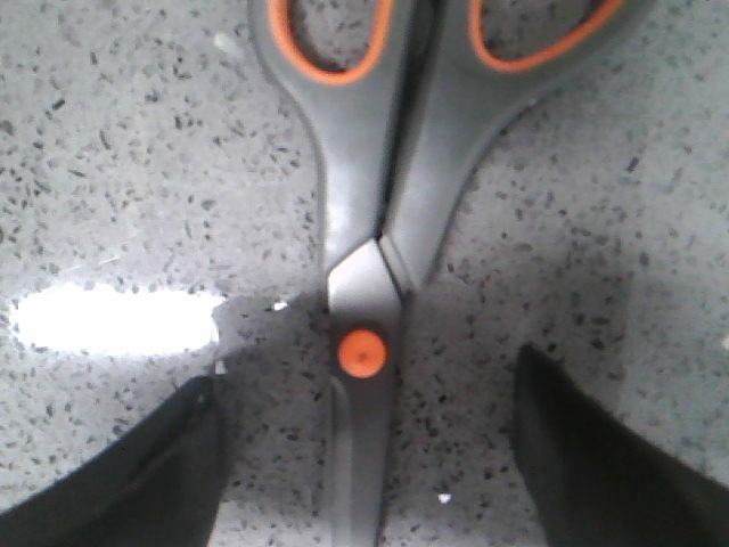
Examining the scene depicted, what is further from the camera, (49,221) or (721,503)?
(49,221)

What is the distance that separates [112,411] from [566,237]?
0.350 feet

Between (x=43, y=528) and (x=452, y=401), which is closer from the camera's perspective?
(x=43, y=528)

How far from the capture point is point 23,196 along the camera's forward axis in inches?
4.74

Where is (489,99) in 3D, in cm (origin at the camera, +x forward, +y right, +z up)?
(11.0, 2.5, 3.1)

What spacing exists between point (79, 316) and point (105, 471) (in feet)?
0.175

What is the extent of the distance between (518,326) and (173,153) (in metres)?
0.083

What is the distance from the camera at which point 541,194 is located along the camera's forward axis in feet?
0.395

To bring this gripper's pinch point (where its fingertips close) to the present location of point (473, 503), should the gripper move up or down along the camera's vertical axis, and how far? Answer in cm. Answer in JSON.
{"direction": "down", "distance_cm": 2.3}

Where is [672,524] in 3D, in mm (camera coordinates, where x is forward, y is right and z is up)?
(64, 35, -30)

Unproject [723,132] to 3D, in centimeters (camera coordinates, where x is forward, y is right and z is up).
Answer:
(11.9, 7.6, 2.7)

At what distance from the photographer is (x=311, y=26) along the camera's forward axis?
11.7 cm

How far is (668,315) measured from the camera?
0.404 ft

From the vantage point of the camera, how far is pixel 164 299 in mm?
123

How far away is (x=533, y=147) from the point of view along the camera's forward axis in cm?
12.0

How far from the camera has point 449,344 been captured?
124 millimetres

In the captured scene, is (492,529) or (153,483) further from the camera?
(492,529)

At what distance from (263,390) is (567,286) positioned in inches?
2.78

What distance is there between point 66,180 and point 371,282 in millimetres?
68

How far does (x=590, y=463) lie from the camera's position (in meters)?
0.084

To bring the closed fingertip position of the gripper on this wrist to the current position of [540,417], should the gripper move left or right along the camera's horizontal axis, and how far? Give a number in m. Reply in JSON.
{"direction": "right", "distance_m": 0.029}

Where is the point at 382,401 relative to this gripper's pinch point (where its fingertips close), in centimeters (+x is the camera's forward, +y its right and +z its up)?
(0.4, 0.2, 0.2)

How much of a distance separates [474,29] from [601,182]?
4.2cm

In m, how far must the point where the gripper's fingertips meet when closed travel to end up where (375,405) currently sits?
0.004

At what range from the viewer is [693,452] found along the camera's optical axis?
0.127 meters
